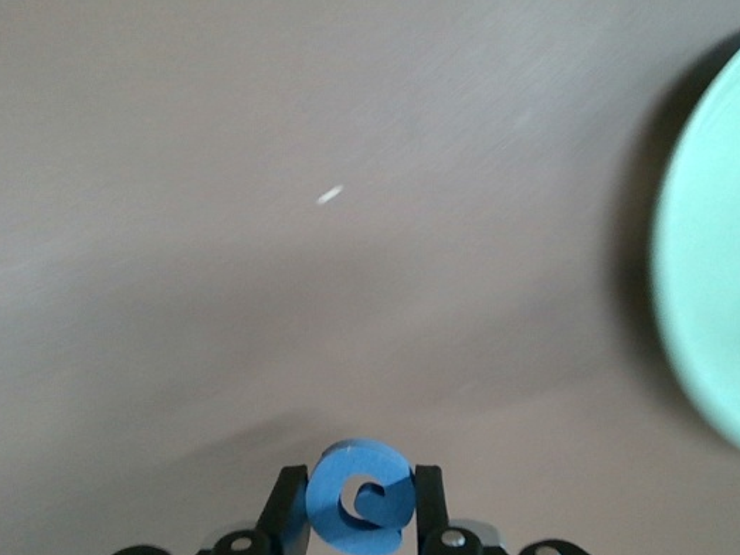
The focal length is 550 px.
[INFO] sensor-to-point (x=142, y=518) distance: 22.8 cm
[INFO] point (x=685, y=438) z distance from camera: 23.6 cm
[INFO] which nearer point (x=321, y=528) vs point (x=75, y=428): Point (x=321, y=528)
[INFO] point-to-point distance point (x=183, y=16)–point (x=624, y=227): 18.9 cm
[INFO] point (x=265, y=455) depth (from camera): 22.7 cm
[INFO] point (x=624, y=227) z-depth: 22.2 cm
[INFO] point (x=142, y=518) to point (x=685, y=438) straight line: 23.8 cm
